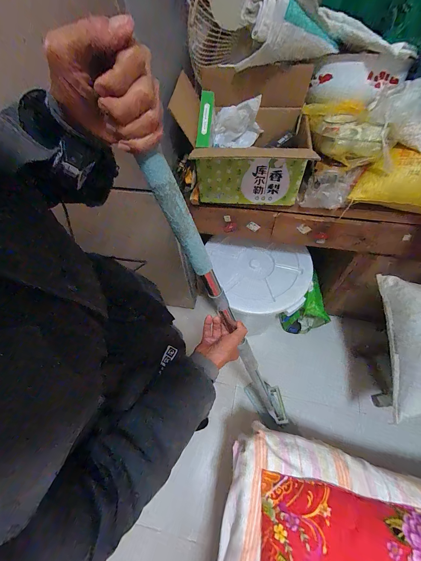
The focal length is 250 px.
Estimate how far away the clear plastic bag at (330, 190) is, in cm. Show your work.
Opposite edges: (298, 204), (362, 168)
Actual span ~ 22.7 cm
Span in pixels = sqrt((362 - 298)**2 + (204 - 168)**2) = 73 px
Depth = focal length * actual span / span in pixels = 250 * 22.7 / 73 = 77.7 cm
